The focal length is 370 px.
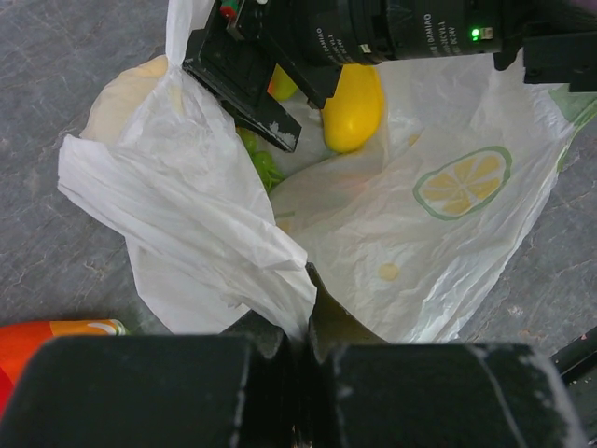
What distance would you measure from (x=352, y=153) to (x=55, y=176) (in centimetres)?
28.5

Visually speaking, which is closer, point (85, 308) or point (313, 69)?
point (313, 69)

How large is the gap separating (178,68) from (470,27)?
13.5 cm

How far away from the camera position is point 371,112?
344 mm

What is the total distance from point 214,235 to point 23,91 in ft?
1.218

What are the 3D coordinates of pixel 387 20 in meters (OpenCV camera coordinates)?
(0.039, -0.096, 0.169)

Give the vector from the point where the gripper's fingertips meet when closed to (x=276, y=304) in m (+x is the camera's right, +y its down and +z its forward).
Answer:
(-0.005, 0.002, -0.054)

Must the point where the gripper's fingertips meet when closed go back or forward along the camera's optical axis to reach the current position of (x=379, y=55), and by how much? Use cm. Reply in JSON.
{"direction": "forward", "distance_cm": 4.0}

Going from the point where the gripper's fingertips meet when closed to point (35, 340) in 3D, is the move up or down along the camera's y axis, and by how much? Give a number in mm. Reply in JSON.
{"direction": "down", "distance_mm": 71}

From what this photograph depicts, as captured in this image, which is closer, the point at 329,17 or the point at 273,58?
the point at 329,17

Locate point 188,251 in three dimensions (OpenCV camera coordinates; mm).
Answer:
(-33, 7, 104)

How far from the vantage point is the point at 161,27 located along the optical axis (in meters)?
0.375

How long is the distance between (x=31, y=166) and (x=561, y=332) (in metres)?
0.583

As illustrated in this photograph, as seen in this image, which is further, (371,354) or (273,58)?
(273,58)

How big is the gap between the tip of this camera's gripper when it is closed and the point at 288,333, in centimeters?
6.6

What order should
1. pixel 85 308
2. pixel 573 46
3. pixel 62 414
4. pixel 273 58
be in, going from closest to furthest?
pixel 62 414 < pixel 573 46 < pixel 273 58 < pixel 85 308

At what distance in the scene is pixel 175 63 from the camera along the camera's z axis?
0.179 m

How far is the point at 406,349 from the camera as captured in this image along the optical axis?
0.033 m

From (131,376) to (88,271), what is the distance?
0.365 meters

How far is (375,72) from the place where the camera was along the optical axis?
1.117 ft

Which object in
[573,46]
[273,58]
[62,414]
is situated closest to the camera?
[62,414]

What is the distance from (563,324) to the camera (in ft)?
1.352

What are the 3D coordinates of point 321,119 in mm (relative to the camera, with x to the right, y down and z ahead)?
(18, -112, 389)

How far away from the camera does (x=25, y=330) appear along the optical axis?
28.9cm

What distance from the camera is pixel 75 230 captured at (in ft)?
1.127

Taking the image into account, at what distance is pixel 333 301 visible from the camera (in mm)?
103

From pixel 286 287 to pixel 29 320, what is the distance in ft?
1.131
